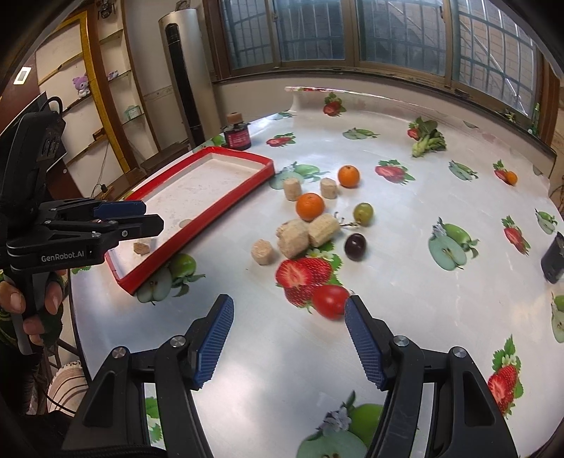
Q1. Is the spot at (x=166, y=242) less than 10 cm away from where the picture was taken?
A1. no

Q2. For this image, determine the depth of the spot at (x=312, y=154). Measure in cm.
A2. 40.7 cm

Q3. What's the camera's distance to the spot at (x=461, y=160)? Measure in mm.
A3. 372 mm

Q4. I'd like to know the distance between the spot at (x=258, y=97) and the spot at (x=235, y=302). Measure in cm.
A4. 188.9 cm

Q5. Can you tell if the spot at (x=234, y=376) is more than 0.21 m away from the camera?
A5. no

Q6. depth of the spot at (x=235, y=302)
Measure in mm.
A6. 211 mm

